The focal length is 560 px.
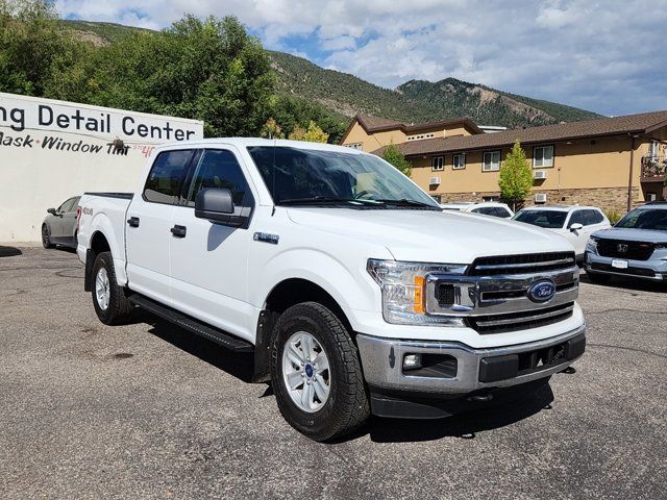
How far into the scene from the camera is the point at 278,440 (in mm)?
3506

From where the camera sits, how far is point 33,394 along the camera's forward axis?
4.19 meters

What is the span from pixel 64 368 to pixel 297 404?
243cm

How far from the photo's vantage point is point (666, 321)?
750 cm

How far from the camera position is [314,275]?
3.41 metres

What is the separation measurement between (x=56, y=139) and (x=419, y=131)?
138ft

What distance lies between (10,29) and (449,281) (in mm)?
37875

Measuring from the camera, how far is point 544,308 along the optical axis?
3461 mm

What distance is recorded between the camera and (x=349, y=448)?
11.3 ft

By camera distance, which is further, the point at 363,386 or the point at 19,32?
the point at 19,32

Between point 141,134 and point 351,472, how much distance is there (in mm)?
18223

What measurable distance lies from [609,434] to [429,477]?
1.43 metres

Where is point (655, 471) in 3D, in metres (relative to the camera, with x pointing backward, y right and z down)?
(-3.23, 1.84, 1.27)

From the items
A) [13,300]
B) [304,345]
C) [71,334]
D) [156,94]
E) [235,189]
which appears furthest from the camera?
[156,94]

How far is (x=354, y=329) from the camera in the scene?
3.16 meters

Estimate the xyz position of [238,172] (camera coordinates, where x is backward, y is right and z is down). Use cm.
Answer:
(-440, -74, -61)

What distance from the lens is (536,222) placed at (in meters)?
14.2

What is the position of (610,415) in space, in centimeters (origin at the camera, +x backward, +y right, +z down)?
(-409, 201, 120)

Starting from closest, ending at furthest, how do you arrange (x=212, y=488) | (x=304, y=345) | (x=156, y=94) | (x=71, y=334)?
1. (x=212, y=488)
2. (x=304, y=345)
3. (x=71, y=334)
4. (x=156, y=94)

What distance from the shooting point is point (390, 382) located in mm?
3039

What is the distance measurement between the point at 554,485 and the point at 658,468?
719 millimetres

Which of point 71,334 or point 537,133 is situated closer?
point 71,334
